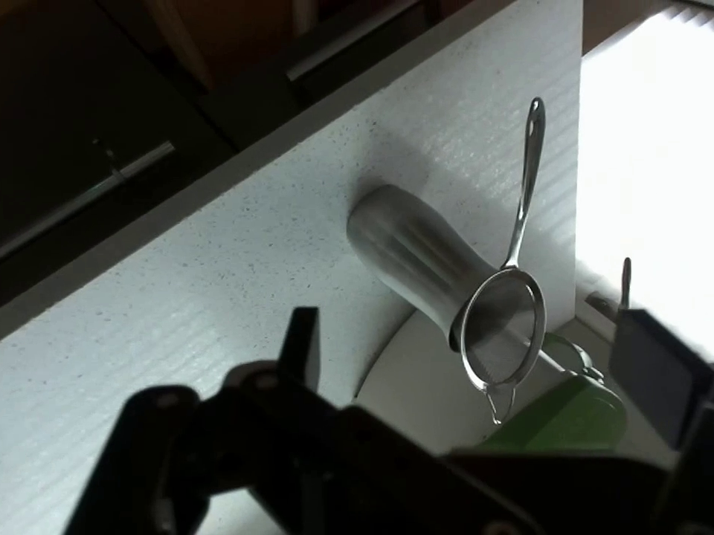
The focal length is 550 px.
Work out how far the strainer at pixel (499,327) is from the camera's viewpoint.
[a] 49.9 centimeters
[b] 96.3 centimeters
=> [a]
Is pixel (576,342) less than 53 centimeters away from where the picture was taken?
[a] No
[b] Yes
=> [a]
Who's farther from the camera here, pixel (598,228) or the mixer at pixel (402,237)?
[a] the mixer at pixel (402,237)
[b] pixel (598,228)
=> [b]
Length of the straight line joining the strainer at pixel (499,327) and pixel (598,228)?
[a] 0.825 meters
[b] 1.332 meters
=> [a]
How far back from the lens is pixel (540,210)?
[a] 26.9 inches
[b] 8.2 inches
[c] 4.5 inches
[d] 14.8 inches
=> [a]
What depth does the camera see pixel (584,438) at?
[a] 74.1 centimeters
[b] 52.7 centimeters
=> [b]
